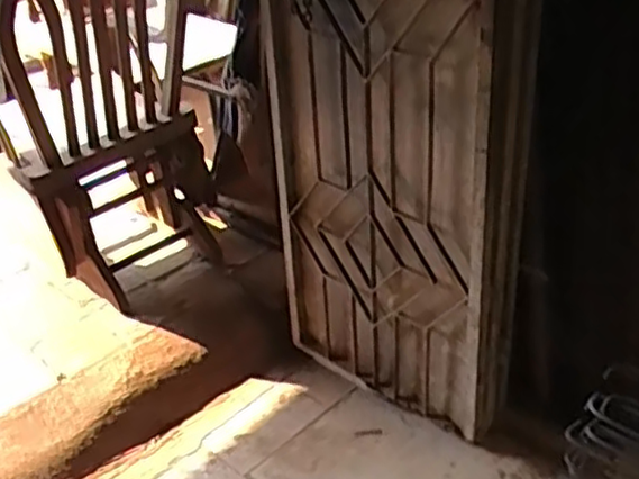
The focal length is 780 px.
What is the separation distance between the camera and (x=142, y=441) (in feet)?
6.872

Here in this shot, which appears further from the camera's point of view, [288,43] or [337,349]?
[337,349]

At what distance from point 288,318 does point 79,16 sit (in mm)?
1270

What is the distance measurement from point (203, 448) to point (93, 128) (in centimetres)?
101.3

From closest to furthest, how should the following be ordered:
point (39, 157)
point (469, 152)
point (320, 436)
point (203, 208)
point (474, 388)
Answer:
1. point (469, 152)
2. point (474, 388)
3. point (320, 436)
4. point (39, 157)
5. point (203, 208)

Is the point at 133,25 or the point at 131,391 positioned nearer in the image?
the point at 131,391

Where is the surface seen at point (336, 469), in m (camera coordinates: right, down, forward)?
(0.041, 0.571, 1.965)

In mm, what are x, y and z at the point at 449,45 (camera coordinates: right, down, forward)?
(254, -377, 1521)

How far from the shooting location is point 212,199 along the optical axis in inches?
111.73

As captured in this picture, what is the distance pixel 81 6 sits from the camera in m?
2.553

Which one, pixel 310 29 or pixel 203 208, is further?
pixel 203 208

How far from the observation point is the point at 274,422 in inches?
83.54

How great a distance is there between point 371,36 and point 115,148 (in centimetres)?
92.2

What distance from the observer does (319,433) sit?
2.072 meters

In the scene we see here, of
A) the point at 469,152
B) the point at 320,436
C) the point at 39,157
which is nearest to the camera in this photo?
the point at 469,152

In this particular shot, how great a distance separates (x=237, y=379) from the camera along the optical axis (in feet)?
7.510

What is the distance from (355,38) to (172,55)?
857 mm

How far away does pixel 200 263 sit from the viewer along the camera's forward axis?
2.586 meters

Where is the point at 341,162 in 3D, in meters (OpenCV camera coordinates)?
(0.056, -0.192, 1.948)

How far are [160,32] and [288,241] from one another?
0.833m

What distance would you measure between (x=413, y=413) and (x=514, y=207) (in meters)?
0.710

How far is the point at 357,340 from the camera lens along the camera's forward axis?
7.035 feet

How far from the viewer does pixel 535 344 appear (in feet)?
6.346
